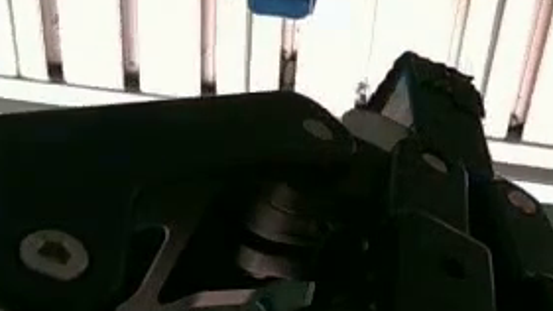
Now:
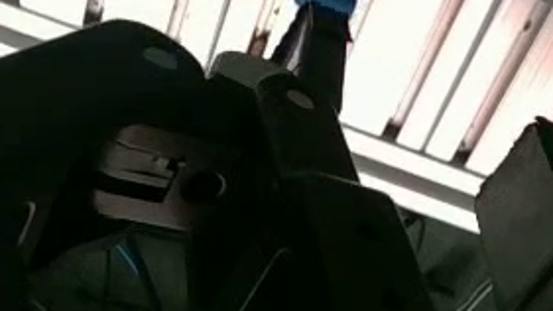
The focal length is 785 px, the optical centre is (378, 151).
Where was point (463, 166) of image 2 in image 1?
[520, 140]
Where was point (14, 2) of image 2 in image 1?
[60, 81]
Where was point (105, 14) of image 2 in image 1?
[142, 73]
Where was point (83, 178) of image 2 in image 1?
on the gripper
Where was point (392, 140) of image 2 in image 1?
hidden
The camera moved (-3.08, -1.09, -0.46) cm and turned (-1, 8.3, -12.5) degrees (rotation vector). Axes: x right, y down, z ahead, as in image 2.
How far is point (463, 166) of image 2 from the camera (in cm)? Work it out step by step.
Match in image 1: (520, 140)
Lens distortion: small
Corrected for the turn = (520, 140) rotated by (1, -8.3, 12.5) degrees = (406, 145)
Disparity in x = 406 - 463 = -57 px
Pixels from centre = 406 - 378 = 28 px
Depth = (focal length * move right - pixels from centre * move ahead) / disparity = (785 * (-3.08) - 28 * (-0.46)) / (-57) = (-2417.8 - (-12.88)) / (-57) = -2404.92 / (-57) = 42.2 cm
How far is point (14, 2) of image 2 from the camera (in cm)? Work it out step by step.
Match in image 1: (60, 81)
Lens distortion: small
Corrected for the turn = (60, 81) rotated by (1, -8.3, 12.5) degrees = (-55, -24)
Disparity in x = -55 - 14 = -69 px
Pixels from centre = -55 - 378 = -433 px
Depth = (focal length * move right - pixels from centre * move ahead) / disparity = (785 * (-3.08) - (-433) * (-0.46)) / (-69) = (-2417.8 - 199.18) / (-69) = -2616.98 / (-69) = 37.9 cm
